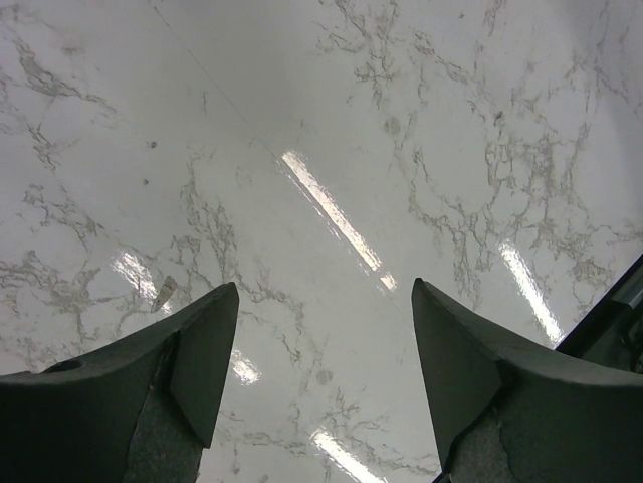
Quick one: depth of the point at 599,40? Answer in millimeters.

334 mm

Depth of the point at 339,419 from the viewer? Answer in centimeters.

31.5 cm

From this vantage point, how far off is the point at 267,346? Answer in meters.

0.283 m

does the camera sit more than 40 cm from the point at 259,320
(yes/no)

no

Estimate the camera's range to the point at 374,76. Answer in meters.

0.273 m

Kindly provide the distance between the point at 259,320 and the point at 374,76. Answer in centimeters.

18.7 cm

